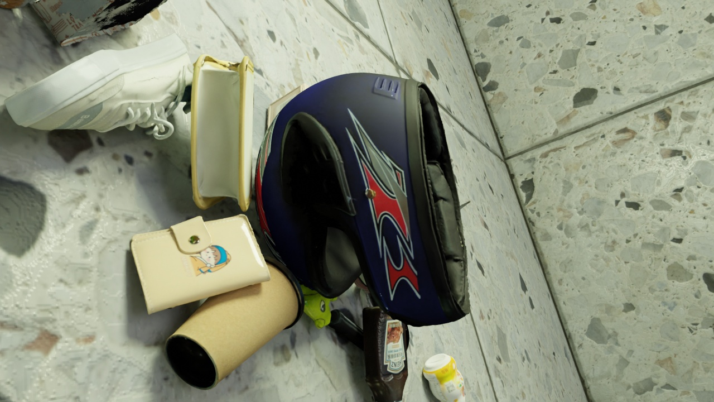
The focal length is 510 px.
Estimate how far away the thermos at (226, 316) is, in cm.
51.7
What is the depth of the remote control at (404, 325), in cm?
88.1
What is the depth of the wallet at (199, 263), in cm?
49.3
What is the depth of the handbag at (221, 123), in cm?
59.6
